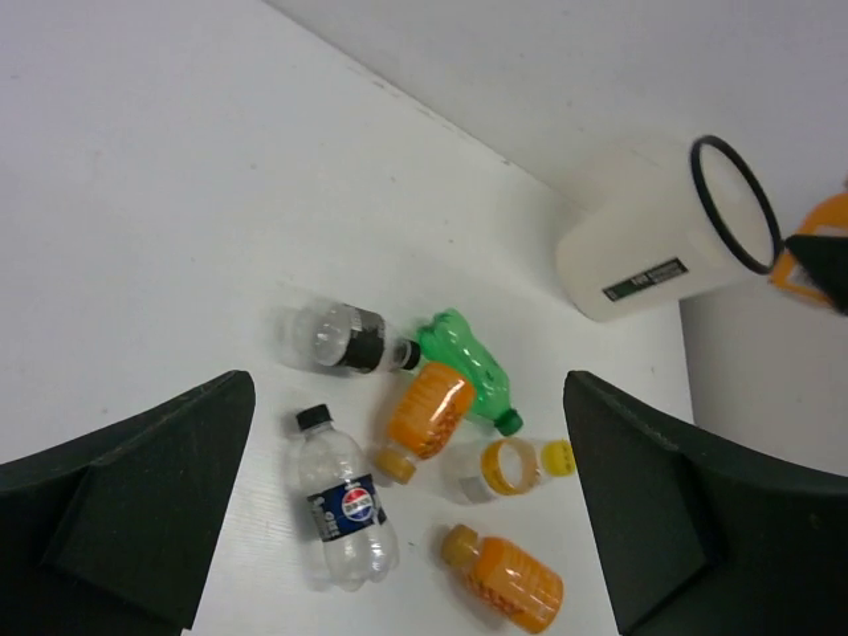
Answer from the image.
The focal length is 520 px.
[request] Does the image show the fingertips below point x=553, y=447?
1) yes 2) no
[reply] 2)
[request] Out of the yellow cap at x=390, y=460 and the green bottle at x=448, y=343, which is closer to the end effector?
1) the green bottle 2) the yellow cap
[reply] 2)
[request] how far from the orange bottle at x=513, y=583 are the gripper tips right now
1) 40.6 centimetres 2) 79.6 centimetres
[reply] 1)
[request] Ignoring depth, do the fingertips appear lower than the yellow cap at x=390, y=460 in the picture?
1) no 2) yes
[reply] 1)
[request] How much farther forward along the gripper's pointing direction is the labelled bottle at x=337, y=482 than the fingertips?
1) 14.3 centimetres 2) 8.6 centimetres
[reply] 2)
